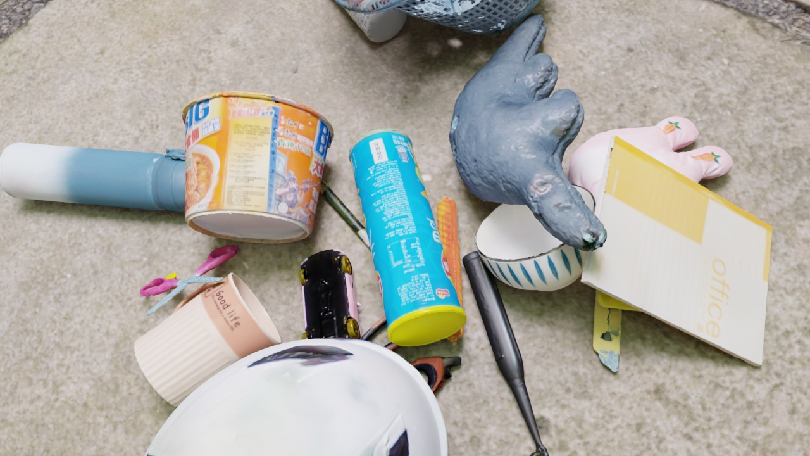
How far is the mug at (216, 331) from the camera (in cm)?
55.7
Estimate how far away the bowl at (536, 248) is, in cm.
54.9
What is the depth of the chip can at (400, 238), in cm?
56.2
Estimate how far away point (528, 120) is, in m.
0.530
